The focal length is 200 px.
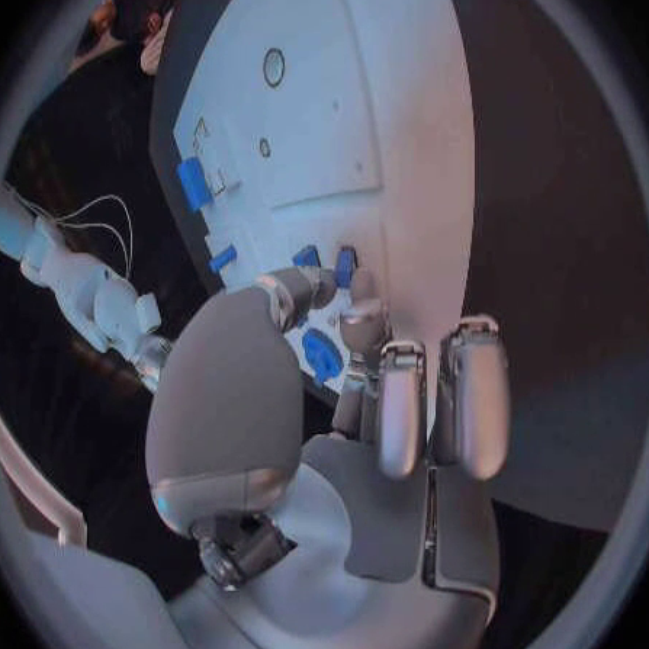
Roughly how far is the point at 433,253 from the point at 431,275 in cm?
1.2

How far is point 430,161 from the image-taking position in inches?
3.16

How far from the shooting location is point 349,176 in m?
0.106

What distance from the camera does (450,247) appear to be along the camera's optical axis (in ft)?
0.318

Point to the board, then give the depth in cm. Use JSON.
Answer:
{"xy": [321, 121], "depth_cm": 9.5}

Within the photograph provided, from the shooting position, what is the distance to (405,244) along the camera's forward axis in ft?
0.375

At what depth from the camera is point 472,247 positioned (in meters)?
0.089

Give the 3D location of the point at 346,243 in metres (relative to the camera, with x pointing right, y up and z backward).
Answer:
(0.016, 0.047, -0.138)

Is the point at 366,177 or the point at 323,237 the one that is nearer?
the point at 366,177

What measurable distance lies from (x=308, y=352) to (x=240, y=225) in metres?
0.156

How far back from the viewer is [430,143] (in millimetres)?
75

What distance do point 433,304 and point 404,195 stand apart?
0.062m

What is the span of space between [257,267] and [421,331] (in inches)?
8.06

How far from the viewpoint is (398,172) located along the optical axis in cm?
9.3

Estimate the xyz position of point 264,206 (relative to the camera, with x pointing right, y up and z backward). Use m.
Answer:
(-0.059, 0.093, -0.177)

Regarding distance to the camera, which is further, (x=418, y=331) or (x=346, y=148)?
(x=418, y=331)

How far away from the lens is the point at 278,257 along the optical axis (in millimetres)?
204

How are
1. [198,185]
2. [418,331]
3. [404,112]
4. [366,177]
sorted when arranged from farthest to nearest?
[198,185]
[418,331]
[366,177]
[404,112]
